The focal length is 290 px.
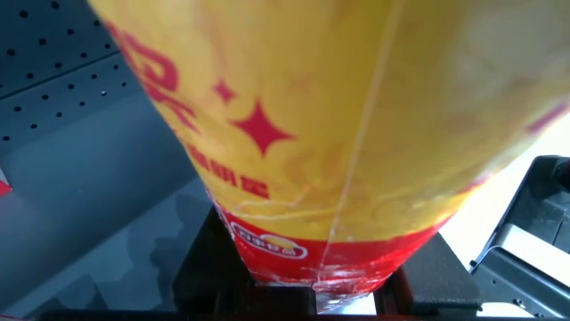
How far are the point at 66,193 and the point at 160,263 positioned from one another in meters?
0.114

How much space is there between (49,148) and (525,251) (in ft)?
2.175

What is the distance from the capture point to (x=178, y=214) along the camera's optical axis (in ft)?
0.866

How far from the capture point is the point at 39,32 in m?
0.254

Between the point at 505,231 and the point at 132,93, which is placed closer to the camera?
the point at 132,93

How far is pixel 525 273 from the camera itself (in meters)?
0.447

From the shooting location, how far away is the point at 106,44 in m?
0.302

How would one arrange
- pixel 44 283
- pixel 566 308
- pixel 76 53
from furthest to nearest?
pixel 566 308 > pixel 76 53 > pixel 44 283

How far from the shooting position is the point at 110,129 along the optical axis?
31.1 cm

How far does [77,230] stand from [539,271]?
0.611 meters

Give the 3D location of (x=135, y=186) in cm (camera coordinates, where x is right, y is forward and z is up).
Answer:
(-14.1, 27.4, -2.1)

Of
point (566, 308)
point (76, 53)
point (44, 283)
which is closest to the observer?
point (44, 283)

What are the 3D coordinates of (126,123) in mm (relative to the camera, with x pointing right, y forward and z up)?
(-175, 319, 45)

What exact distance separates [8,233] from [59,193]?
0.045 metres

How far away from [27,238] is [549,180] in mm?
783

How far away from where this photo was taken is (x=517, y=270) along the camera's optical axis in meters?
0.454

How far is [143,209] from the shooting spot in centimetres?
26.3

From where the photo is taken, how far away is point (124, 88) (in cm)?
33.8

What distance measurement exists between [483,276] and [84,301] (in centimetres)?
55.3

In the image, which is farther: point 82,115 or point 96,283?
point 82,115

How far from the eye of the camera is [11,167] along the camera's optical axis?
269 mm

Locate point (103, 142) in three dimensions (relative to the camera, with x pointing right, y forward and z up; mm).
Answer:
(-188, 300, 23)
